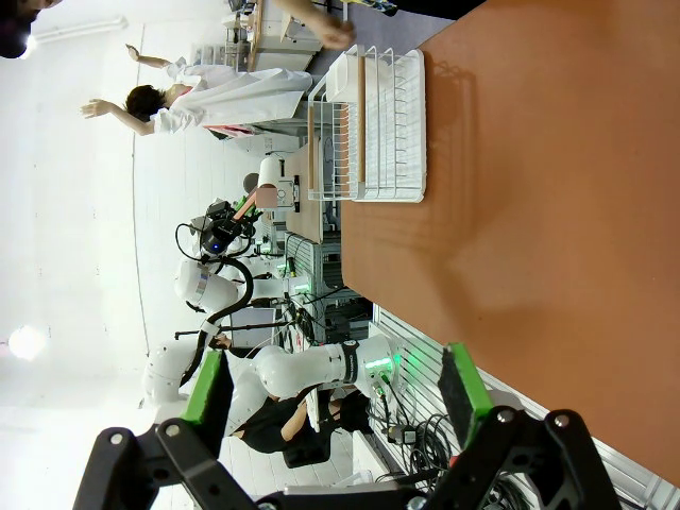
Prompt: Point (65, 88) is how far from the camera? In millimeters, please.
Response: Around 2899 mm

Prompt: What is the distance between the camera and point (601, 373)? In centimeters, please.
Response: Around 36.7 cm

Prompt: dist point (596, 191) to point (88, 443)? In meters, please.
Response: Around 3.753 m

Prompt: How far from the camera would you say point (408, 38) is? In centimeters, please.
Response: Around 206.8 cm

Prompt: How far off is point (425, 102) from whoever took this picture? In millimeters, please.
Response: Around 724 mm

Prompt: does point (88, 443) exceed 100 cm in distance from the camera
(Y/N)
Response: Y

